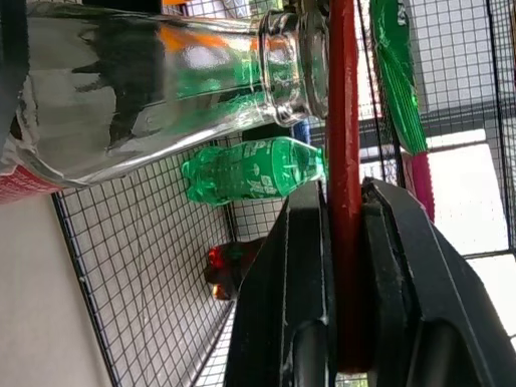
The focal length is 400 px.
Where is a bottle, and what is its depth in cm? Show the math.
Pixel: (263, 168)
Opposite edges: (249, 141), (257, 199)
Apparent size = sqrt((257 - 249)^2 + (199 - 141)^2) = 59 px
Real size: about 5.6 cm
Distance from the camera = focal length * real size / apparent size = 400 * 5.6 / 59 = 38.0 cm
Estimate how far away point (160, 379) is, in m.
0.30
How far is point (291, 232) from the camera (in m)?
0.07
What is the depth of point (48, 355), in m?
0.21
